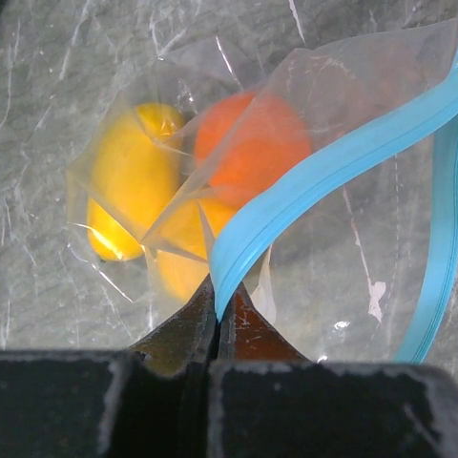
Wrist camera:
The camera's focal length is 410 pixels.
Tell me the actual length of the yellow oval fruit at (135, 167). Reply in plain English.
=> The length of the yellow oval fruit at (135, 167) is about 11.8 centimeters.
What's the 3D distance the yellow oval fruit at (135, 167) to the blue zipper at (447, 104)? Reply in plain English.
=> The yellow oval fruit at (135, 167) and the blue zipper at (447, 104) are 22.4 centimeters apart.
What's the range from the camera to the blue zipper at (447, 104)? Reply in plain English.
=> The range from the camera to the blue zipper at (447, 104) is 11.8 centimeters.
